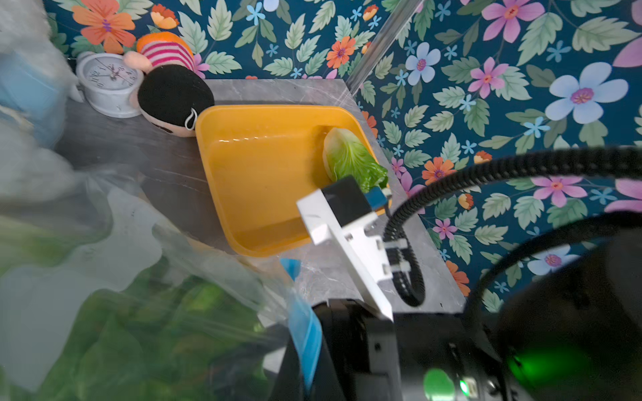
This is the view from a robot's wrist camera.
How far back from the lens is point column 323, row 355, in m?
approximately 0.071 metres
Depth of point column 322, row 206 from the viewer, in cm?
approximately 14.9 centimetres
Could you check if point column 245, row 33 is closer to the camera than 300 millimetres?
no
